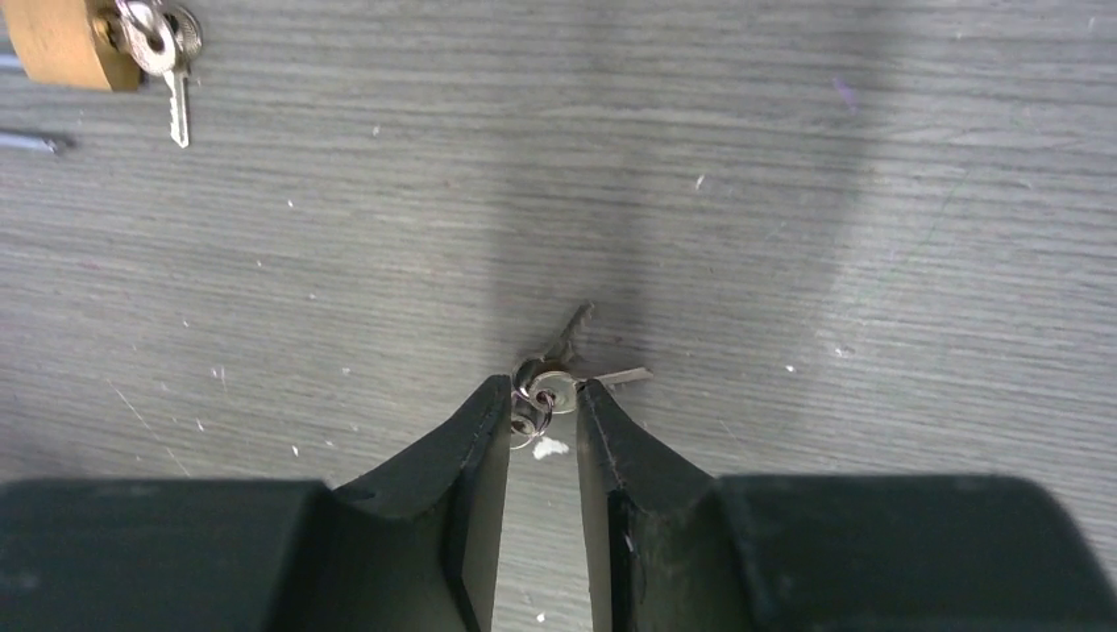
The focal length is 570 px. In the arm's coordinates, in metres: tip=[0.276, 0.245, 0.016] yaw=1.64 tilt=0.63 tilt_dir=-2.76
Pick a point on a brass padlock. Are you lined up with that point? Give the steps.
Brass padlock: pixel (59, 29)
Spot straight below the gripper: (542, 387)
Error right in the picture ~ -0.115 m
Error up in the picture ~ 0.089 m
Picture right, in the arm's axes = (cos(yaw), sin(yaw)) = (cos(1.64), sin(1.64)) = (-0.069, 0.998)
Picture up, in the arm's axes = (-sin(yaw), cos(yaw)) = (-0.998, -0.069)
Move = error right * picture right + error up * picture up = -0.115 * (-0.069, 0.998) + 0.089 * (-0.998, -0.069) = (-0.081, -0.121) m
New position = tip + move = (0.276, 0.245) + (-0.081, -0.121) = (0.195, 0.124) m
Length of the move = sqrt((-0.081)**2 + (-0.121)**2) = 0.146 m
Lined up (within 0.02 m)? 0.146 >= 0.02, so no
